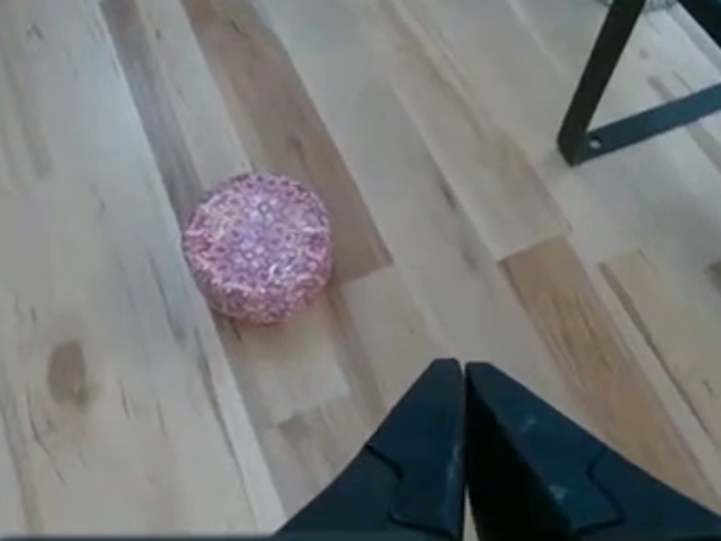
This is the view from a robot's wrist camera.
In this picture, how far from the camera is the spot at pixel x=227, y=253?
0.290 meters.
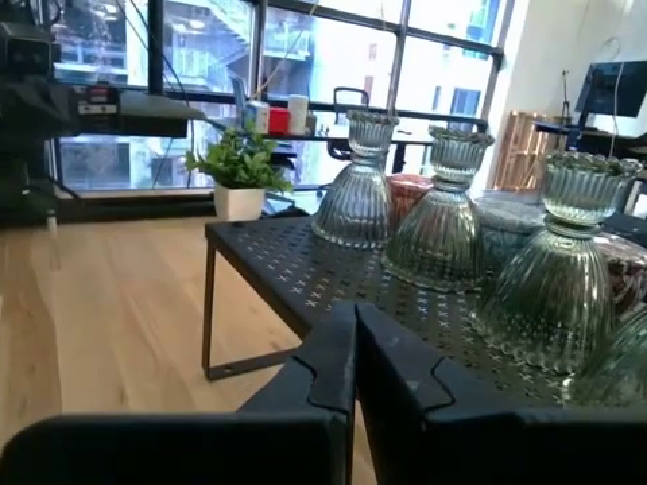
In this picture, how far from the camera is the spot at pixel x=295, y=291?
0.242 meters.
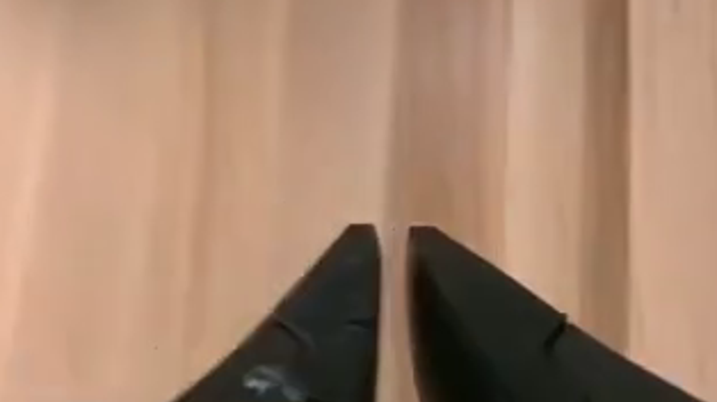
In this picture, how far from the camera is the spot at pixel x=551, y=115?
0.280 meters.
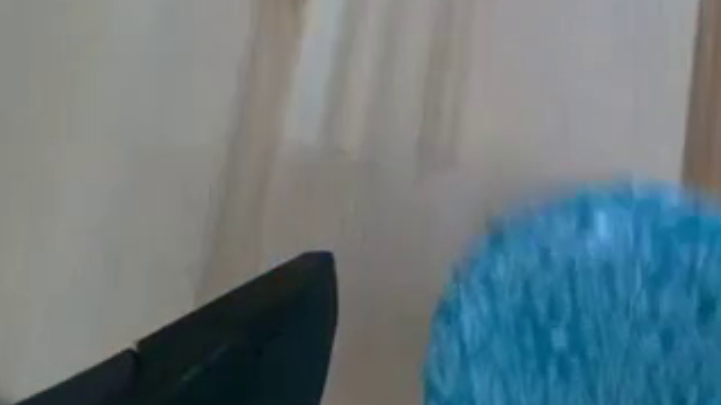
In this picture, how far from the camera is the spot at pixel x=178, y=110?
0.175 meters.
